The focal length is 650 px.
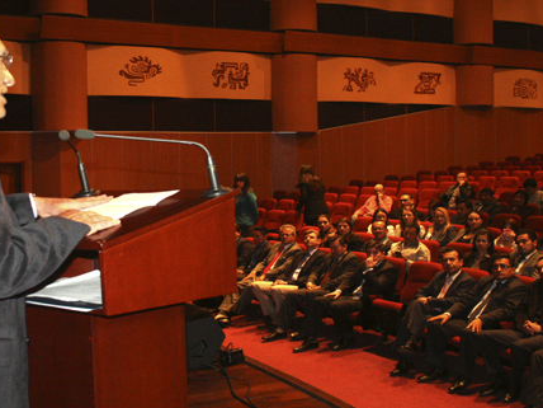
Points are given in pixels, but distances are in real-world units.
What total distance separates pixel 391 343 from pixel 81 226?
4542 millimetres

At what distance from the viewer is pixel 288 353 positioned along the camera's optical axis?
5274mm

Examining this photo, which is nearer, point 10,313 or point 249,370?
point 10,313

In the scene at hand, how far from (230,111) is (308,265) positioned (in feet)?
19.2

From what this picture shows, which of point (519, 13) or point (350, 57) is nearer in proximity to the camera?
point (350, 57)

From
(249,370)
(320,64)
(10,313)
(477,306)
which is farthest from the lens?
(320,64)

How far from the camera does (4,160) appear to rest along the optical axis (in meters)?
9.69

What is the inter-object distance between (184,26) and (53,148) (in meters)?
2.99

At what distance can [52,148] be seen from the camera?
980cm

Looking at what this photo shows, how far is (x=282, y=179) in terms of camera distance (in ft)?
39.3

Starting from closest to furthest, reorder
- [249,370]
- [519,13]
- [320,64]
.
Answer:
[249,370]
[320,64]
[519,13]

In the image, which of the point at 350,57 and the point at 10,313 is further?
the point at 350,57

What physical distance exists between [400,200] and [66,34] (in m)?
5.47

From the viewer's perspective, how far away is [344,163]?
41.6 ft

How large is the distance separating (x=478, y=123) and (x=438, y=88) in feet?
4.90

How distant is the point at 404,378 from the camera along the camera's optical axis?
467 cm

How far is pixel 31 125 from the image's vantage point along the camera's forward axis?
9.90 meters

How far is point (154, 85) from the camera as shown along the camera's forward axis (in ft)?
34.7

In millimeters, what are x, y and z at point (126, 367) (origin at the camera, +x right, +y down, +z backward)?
(-346, 390, -1530)

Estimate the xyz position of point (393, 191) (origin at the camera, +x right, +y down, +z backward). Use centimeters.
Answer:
(196, -20, -1052)

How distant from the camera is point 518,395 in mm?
4163

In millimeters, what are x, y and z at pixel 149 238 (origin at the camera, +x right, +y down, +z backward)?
(-245, 68, -1284)

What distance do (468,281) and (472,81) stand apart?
9.88 m
